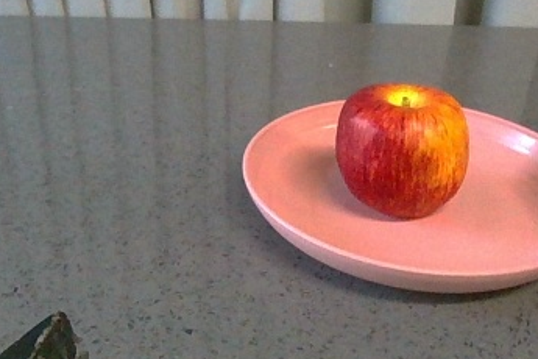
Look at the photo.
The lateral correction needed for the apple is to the right.
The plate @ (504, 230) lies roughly 25.9 centimeters from the fingertips.
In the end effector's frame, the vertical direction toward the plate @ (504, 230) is down.
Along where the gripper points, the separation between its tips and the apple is 20.0 centimeters.
